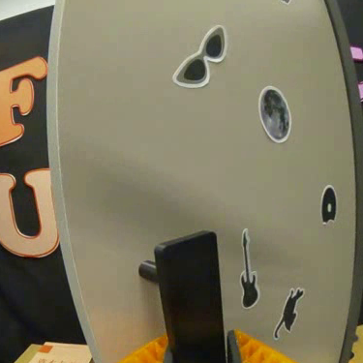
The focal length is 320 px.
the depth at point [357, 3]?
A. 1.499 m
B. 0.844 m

B.

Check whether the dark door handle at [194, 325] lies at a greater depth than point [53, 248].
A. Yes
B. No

B.

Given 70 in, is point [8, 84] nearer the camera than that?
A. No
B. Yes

B.

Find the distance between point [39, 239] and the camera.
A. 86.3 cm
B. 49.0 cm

A.

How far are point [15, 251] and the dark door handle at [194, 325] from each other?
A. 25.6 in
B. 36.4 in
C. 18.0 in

B.

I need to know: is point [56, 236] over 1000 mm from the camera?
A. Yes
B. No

B.

